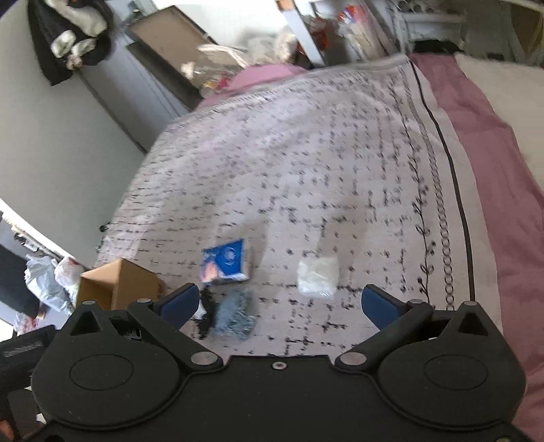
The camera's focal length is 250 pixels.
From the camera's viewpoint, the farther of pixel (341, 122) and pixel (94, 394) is pixel (341, 122).
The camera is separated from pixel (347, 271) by 27.6 cm.
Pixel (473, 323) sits 6.4 cm from the camera.
